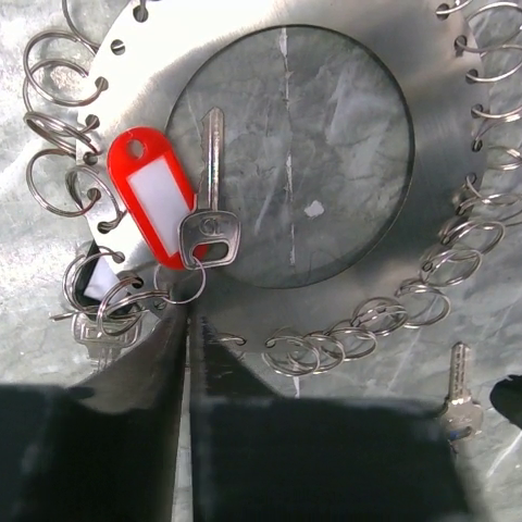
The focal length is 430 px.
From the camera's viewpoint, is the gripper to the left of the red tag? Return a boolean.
false
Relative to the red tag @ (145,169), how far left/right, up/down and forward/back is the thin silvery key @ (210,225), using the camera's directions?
right by 0.8 inches, then down by 0.6 inches, then forward by 0.6 inches
